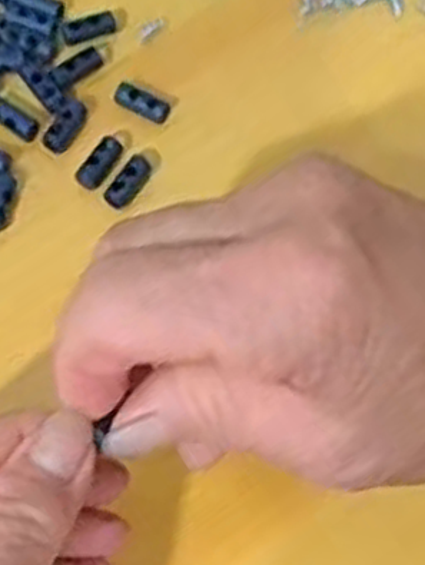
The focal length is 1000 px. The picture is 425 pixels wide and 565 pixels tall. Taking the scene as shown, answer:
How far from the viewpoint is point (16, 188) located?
324mm

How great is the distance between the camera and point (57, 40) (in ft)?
1.140

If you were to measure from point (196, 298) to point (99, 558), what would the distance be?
0.289ft

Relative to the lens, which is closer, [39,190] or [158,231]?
[158,231]

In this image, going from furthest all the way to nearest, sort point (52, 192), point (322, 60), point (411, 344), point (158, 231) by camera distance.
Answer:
1. point (322, 60)
2. point (52, 192)
3. point (158, 231)
4. point (411, 344)

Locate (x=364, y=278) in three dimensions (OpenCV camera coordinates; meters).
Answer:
(0.029, -0.001, 0.194)

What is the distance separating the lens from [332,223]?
0.197 metres

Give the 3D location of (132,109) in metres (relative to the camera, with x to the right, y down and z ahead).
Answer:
(-0.026, -0.056, 0.338)

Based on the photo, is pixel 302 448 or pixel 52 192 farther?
pixel 52 192

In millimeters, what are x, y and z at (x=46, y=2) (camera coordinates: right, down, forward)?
(-56, -94, 353)

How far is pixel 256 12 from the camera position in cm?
36.3

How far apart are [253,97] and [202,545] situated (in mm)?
154

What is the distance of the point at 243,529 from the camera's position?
0.279 meters

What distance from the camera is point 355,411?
20.5 centimetres

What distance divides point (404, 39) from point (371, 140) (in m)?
0.042

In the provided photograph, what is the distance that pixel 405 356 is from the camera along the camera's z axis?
197 mm

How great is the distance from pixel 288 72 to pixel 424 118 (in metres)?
0.049

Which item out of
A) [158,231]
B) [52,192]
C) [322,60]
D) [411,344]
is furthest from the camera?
[322,60]

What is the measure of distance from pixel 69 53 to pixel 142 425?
15.9 cm

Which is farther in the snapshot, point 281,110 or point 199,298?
point 281,110

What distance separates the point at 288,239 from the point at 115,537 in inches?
3.98

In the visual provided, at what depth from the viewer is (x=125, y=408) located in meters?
0.236

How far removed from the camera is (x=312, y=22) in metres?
0.363
